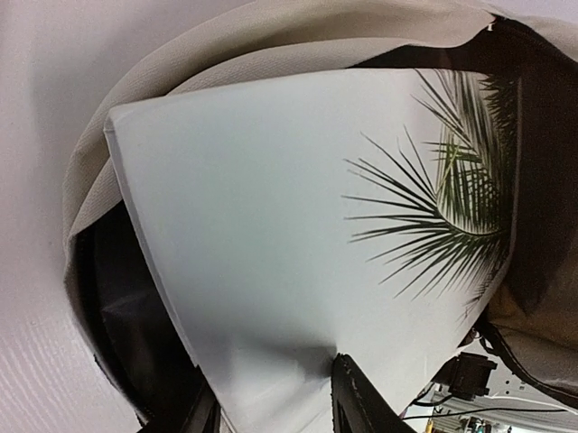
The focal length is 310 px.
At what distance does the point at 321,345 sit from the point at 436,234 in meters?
0.085

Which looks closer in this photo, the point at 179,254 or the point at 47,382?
the point at 179,254

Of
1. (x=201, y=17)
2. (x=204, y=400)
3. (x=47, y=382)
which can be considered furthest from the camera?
(x=201, y=17)

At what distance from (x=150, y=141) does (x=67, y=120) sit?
0.086m

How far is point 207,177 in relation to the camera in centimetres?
8.0

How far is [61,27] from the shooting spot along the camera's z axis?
10.6 centimetres

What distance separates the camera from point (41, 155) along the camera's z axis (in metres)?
0.110

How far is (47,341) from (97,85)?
0.427ft

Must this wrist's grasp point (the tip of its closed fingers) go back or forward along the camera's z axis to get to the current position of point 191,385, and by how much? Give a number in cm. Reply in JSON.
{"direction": "back", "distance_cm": 2.3}

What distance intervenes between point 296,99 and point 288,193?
31 mm

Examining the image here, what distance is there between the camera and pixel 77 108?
0.395 ft

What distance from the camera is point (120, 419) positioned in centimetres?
13.7

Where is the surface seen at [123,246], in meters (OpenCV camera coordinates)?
(-0.068, 0.015, 0.119)

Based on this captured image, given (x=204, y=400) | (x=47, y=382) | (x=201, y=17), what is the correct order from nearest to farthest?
(x=204, y=400)
(x=47, y=382)
(x=201, y=17)

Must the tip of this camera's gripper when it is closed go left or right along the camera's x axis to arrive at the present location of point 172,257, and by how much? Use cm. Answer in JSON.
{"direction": "left", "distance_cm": 2.9}

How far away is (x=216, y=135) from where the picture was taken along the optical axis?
0.266 ft

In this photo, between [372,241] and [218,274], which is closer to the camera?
[218,274]

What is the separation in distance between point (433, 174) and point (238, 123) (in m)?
0.105

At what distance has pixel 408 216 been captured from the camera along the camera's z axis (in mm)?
131

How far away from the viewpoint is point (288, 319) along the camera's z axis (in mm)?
96

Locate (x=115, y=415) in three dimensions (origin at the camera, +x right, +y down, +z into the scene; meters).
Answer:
(-0.098, 0.121, 0.135)

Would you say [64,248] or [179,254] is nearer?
[179,254]

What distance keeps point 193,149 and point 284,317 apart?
0.059 meters

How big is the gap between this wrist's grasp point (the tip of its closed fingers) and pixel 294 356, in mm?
7

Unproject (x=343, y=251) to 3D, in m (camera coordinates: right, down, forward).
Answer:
(0.022, 0.015, 0.109)

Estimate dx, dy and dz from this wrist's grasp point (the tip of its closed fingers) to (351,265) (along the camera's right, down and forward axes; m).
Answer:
(0.026, -0.031, 0.018)

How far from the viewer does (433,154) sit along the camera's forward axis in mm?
142
